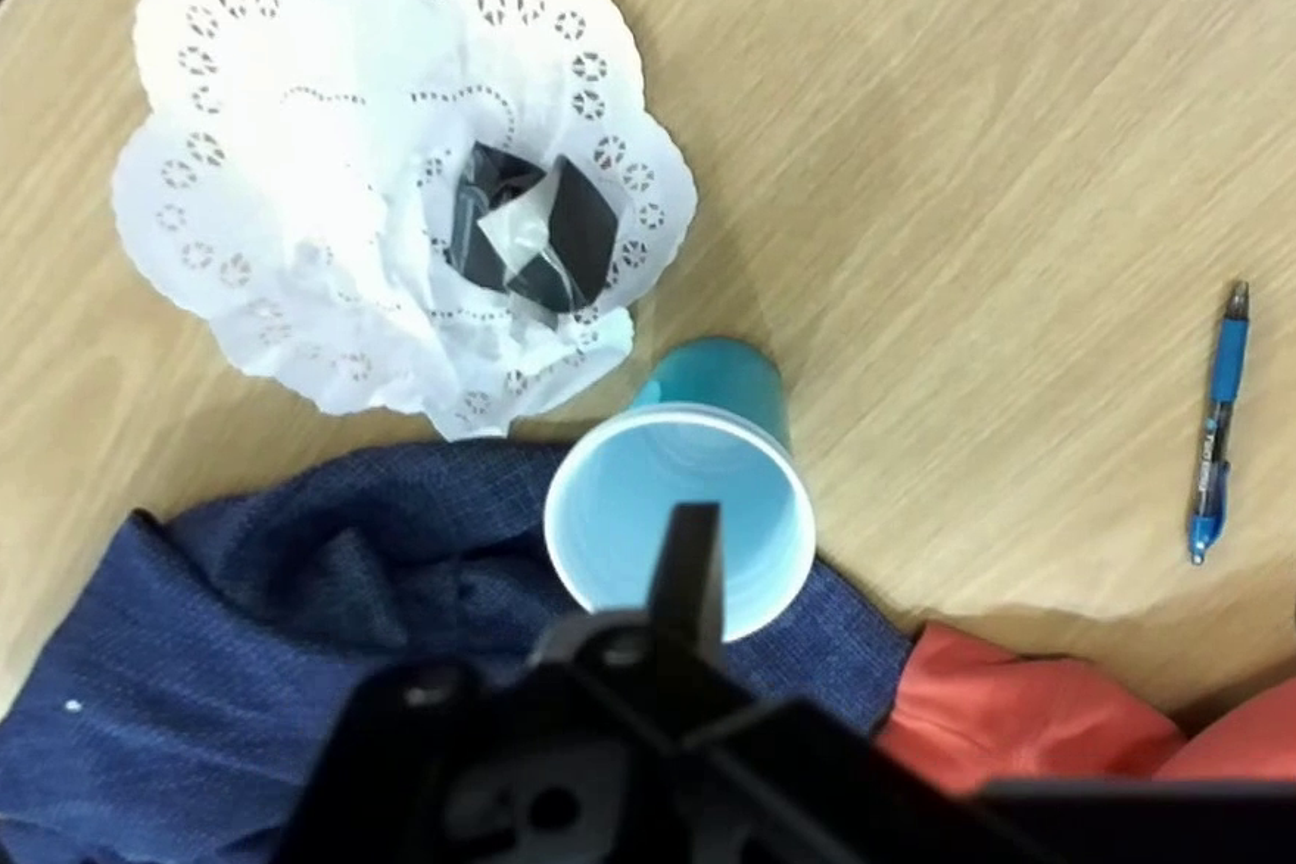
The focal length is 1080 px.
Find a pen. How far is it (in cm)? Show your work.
Position in the image: (1220, 389)
Edge pixels: (1200, 564), (1240, 281)
Span in the image = √((1240 - 1200)² + (564 - 281)²) = 286 px
Real span ≈ 13.3 cm
Depth = focal length · real span / span in the image = 1080 · 13.3 / 286 = 50.2 cm
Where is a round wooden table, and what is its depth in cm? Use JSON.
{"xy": [974, 106], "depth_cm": 43.6}
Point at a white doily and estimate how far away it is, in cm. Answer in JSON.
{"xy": [326, 167], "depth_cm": 44.2}
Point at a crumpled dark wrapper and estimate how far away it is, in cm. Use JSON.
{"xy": [576, 231], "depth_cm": 42.8}
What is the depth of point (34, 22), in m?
0.44
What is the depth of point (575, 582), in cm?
39.0
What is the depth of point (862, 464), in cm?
50.3
